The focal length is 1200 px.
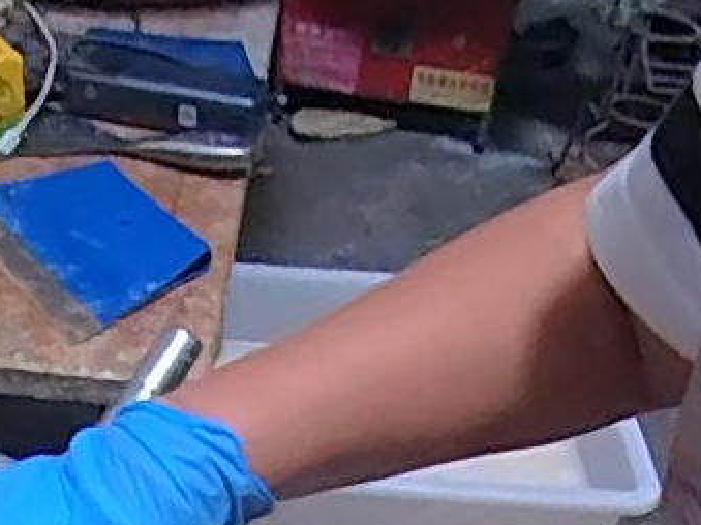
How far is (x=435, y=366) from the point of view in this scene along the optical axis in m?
0.421

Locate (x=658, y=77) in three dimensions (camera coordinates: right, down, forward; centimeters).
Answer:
(43.9, -26.3, 175.5)

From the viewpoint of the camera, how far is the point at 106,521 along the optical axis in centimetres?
36.4

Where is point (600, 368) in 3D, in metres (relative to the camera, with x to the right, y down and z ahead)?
(0.092, 0.039, 0.444)

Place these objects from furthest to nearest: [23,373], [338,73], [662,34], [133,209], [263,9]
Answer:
[338,73], [662,34], [263,9], [133,209], [23,373]

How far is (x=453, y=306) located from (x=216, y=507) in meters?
0.119

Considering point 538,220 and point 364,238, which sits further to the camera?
point 364,238

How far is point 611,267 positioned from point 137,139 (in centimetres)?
59.7

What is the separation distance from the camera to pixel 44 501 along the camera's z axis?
0.375m

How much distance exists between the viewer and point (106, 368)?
2.287 ft

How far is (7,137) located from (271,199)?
1.084 m

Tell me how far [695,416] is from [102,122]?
683 millimetres

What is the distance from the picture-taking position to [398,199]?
1.964 meters

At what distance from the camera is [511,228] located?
18.12 inches

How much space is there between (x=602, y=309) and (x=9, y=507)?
21.8 cm

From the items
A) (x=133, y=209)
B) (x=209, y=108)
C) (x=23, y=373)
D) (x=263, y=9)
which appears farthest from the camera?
(x=263, y=9)

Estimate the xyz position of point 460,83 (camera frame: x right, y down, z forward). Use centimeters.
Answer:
(18.8, -30.7, 209.4)

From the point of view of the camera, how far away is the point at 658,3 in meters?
1.816

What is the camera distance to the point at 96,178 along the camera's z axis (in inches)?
34.02

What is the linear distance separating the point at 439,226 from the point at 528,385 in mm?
1460

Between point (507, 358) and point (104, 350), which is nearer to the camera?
point (507, 358)

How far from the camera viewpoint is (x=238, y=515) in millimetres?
380

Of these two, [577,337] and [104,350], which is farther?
[104,350]
